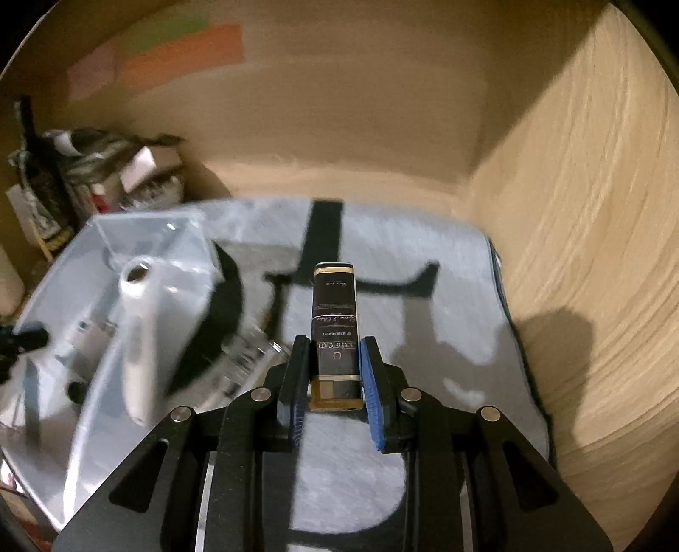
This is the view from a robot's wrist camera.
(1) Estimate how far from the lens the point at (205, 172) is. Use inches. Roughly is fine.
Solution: around 14 inches
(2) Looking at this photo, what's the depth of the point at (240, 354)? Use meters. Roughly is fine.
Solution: around 0.19 meters
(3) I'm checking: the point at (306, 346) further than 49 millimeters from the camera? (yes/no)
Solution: yes
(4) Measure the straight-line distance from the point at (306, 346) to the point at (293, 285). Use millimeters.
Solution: around 135 millimeters
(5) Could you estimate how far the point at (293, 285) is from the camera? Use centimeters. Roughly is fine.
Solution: around 24 centimeters
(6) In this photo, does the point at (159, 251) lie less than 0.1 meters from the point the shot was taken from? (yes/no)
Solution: no
